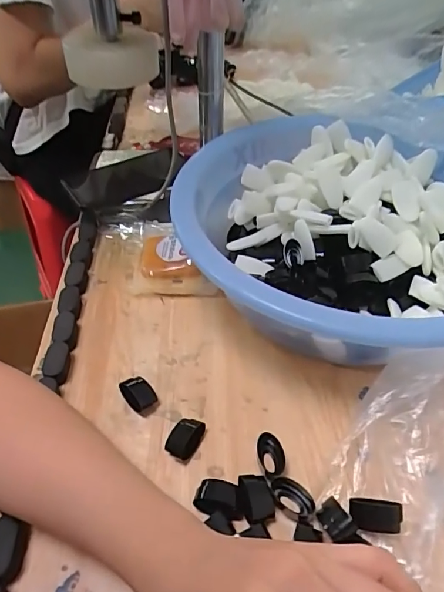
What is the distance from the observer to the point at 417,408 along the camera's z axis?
33.6cm

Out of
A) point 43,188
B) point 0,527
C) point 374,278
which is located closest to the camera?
point 0,527

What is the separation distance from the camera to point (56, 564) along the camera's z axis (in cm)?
29.4

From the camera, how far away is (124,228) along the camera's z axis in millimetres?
554

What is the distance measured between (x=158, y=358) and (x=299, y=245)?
18.6cm

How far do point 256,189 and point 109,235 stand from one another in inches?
7.62

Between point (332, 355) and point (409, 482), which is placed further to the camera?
point (332, 355)

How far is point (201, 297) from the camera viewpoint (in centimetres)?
47.0

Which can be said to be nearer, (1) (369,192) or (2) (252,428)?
(2) (252,428)

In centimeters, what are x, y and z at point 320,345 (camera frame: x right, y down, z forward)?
(8.3, 4.1, 36.9)

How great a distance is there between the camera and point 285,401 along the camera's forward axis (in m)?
0.383

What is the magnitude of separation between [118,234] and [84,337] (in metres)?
0.169

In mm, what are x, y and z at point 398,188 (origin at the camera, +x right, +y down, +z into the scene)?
(199, -121, 498)

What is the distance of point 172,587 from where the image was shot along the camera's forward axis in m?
0.200

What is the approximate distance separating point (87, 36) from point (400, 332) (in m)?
0.441

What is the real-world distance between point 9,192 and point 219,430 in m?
1.469

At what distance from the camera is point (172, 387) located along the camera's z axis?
15.38 inches

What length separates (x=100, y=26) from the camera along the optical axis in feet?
1.517

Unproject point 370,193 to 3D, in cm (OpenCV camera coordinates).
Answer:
(15.9, -11.0, 47.3)

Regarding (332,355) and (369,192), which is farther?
(369,192)

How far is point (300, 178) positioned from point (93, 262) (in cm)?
25.8

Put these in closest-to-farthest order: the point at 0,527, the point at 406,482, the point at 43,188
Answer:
1. the point at 0,527
2. the point at 406,482
3. the point at 43,188

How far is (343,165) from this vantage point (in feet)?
1.706
